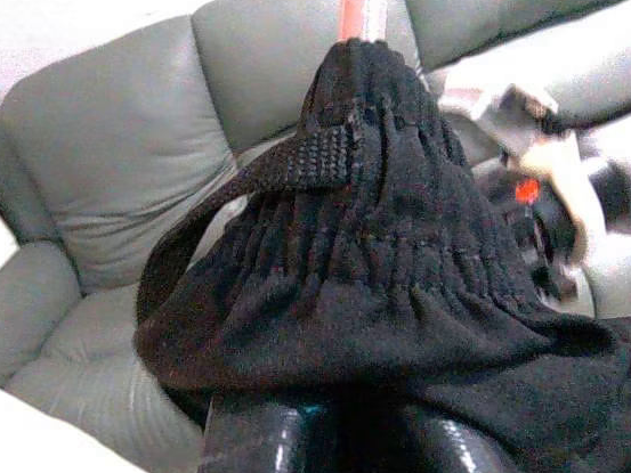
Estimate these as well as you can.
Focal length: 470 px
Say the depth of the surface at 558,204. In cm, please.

23.1 centimetres.

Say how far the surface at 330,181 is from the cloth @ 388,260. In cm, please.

1.6 centimetres.

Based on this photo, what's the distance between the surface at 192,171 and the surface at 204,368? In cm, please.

105.2 centimetres.

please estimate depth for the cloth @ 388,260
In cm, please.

7.1 centimetres.

